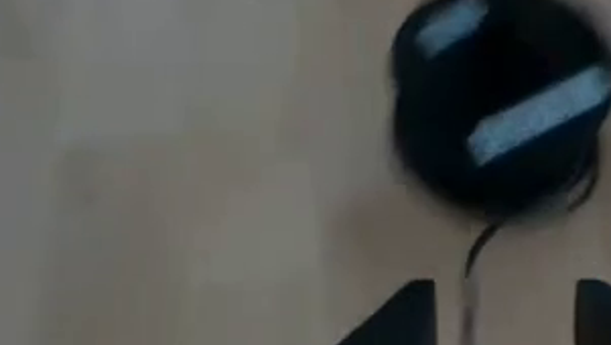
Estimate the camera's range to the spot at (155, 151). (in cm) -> 23.5 cm
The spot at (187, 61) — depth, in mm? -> 253 mm
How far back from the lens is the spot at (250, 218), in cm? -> 21.6 cm
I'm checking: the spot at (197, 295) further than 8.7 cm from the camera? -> yes
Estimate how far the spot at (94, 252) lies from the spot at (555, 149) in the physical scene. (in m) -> 0.145 m
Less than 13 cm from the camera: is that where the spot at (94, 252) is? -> no
